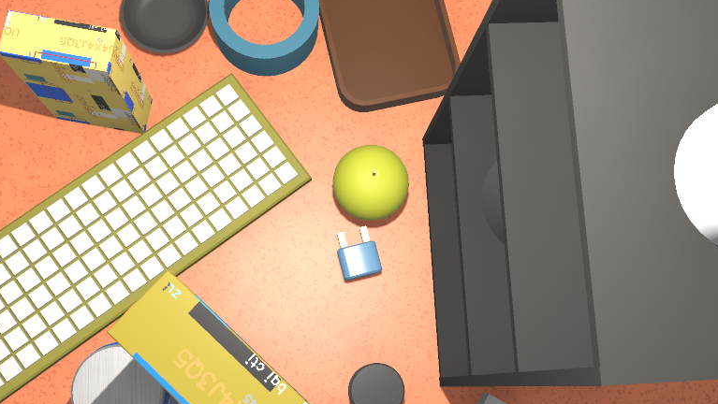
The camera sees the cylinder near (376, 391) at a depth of 79.4 centimetres.
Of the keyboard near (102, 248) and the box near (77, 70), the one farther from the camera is the keyboard.
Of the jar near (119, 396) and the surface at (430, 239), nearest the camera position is the jar near (119, 396).
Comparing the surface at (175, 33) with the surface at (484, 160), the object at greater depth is the surface at (175, 33).
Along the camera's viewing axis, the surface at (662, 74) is 42.2 centimetres out.
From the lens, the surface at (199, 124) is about 85.0 centimetres away.
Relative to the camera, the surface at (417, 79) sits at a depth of 88.6 centimetres.
